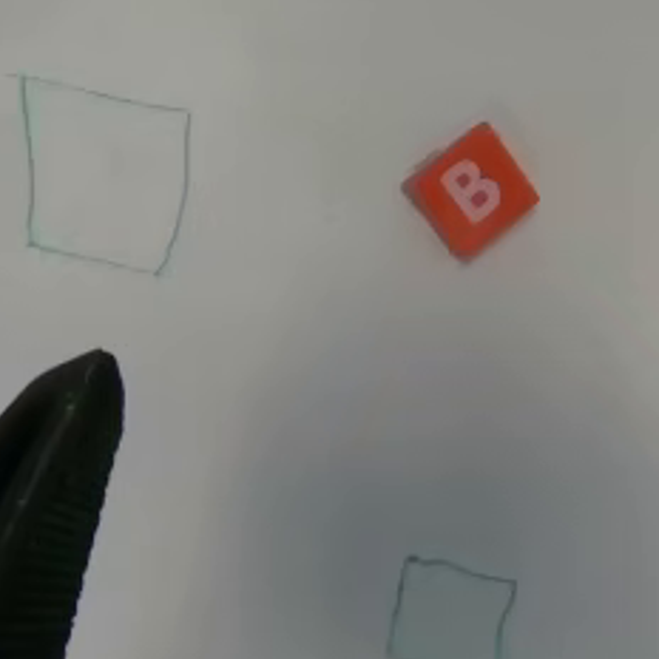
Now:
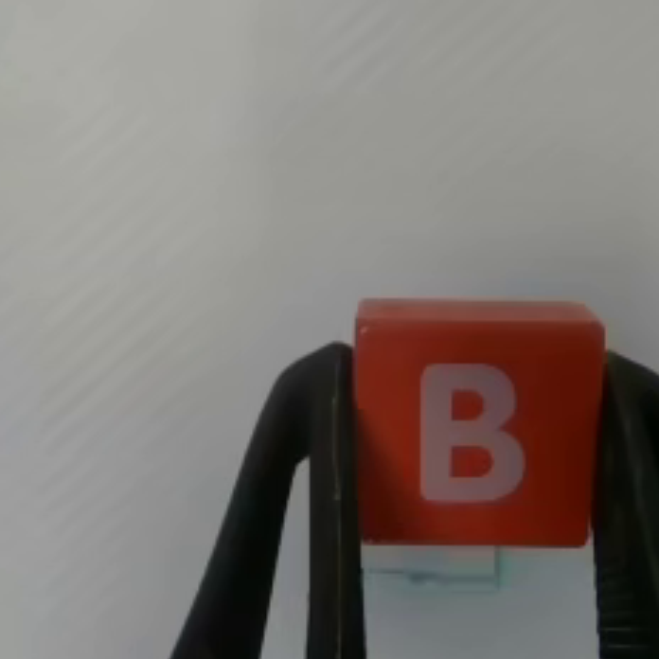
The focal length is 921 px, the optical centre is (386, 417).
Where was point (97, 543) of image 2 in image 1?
[217, 618]
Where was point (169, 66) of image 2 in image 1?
[333, 300]
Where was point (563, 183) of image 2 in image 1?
[580, 411]
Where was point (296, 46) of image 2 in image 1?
[420, 300]
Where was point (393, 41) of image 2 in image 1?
[484, 305]
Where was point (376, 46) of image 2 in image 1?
[472, 307]
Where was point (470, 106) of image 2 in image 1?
[527, 354]
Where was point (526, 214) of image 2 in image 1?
[553, 428]
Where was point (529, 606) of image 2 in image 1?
out of view
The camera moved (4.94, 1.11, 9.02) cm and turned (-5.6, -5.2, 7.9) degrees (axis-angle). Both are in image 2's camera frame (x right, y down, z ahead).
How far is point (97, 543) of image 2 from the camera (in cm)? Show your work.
In image 1: (217, 618)
Lens distortion: small
Corrected for the turn = (217, 618) rotated by (5.6, 5.2, -7.9) degrees = (326, 539)
Disparity in x = 326 − 97 = 229 px
Pixels from centre = 326 − 386 = -60 px
Depth = (focal length × move right − pixels from centre × move ahead) ÷ disparity = (921 × 4.94 − (-60) × 9.02) ÷ 229 = (4549.74 − (-541.2)) ÷ 229 = 5090.94 ÷ 229 = 22.2 cm
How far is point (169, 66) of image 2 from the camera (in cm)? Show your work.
In image 1: (333, 300)
Lens distortion: small
Corrected for the turn = (333, 300) rotated by (5.6, 5.2, -7.9) degrees = (394, 210)
Disparity in x = 394 − 169 = 225 px
Pixels from centre = 394 − 386 = 8 px
Depth = (focal length × move right − pixels from centre × move ahead) ÷ disparity = (921 × 4.94 − 8 × 9.02) ÷ 225 = (4549.74 − 72.16) ÷ 225 = 4477.58 ÷ 225 = 19.9 cm
